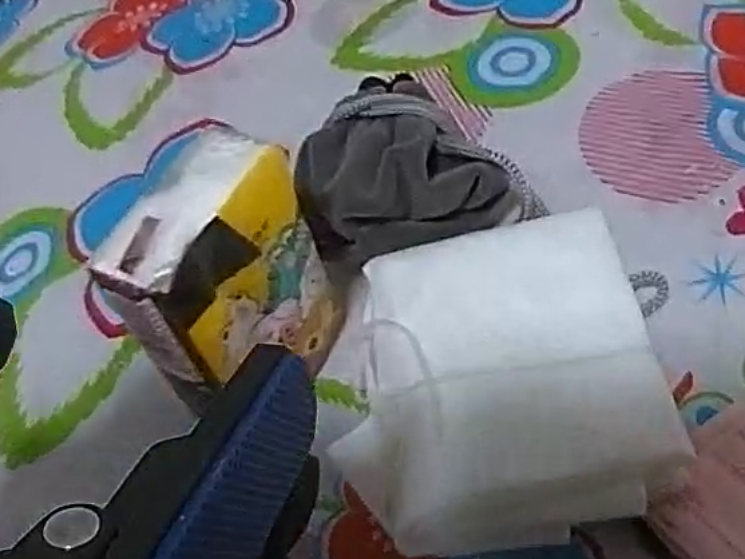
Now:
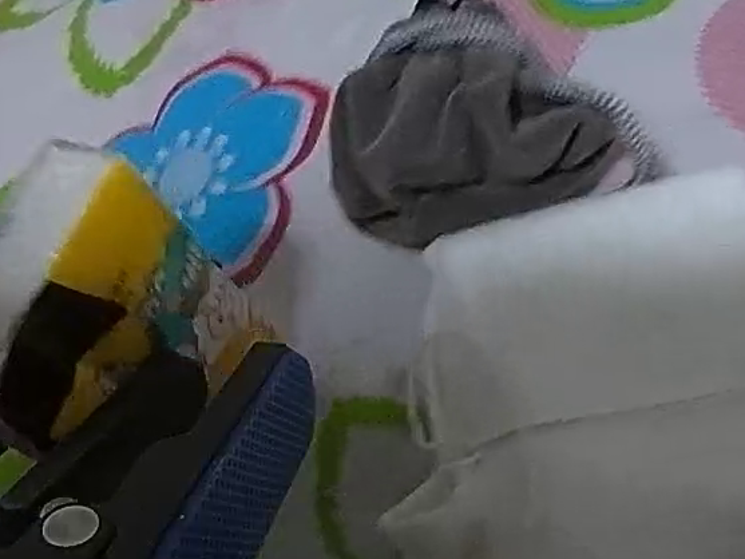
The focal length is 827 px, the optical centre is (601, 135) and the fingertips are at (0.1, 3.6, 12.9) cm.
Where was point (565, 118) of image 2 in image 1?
[469, 172]
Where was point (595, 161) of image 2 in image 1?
[492, 204]
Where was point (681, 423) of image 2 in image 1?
[544, 383]
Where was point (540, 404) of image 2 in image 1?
[447, 373]
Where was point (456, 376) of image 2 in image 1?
[387, 351]
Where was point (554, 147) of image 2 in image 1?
[460, 193]
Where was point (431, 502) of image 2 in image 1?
[365, 442]
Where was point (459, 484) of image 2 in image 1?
[386, 430]
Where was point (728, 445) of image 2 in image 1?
[576, 398]
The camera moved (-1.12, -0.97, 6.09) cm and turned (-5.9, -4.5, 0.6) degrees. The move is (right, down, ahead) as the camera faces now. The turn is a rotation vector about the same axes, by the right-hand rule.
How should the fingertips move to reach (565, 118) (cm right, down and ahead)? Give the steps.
Same point in image 1: (469, 172)
Lens distortion: small
With the camera's turn undone = (469, 172) rotated by (5.9, 4.5, -0.6) degrees = (535, 88)
Disparity in x = 535 - 565 = -30 px
Pixels from centre = 535 - 601 = -66 px
Depth = (focal length * move right - pixels from centre * move ahead) / disparity = (827 * (-1.12) - (-66) * 6.09) / (-30) = (-926.24 - (-401.94)) / (-30) = -524.3 / (-30) = 17.5 cm
Right of the camera = (x - centre x) * depth / focal length = (565 - 601) * 17.5 / 827 = -0.8 cm
Down from the camera = (y - centre y) * depth / focal length = (118 - 135) * 17.5 / 827 = -0.4 cm
From the fingertips = (right, down, depth) - fingertips = (-0.8, -0.4, 17.5) - (0.1, 3.6, 12.9) = (-0.9, -4.0, 4.6) cm
Between the fingers? no
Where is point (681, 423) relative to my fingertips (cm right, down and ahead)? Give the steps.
Same point in image 1: (544, 383)
Lens distortion: small
With the camera's turn undone = (544, 383) rotated by (5.9, 4.5, -0.6) degrees = (612, 292)
Disparity in y = 292 - 423 = -131 px
Pixels from centre = 292 - 135 = 157 px
Depth = (focal length * move down - pixels from centre * move ahead) / disparity = (827 * (-0.97) - 157 * 6.09) / (-131) = (-802.19 - 956.13) / (-131) = -1758.32 / (-131) = 13.4 cm
Right of the camera ≈ 1.4 cm
Down from the camera ≈ 4.9 cm
From the fingertips = (right, down, depth) - fingertips = (1.4, 4.9, 13.4) - (0.1, 3.6, 12.9) = (1.3, 1.3, 0.5) cm
Between the fingers? maybe
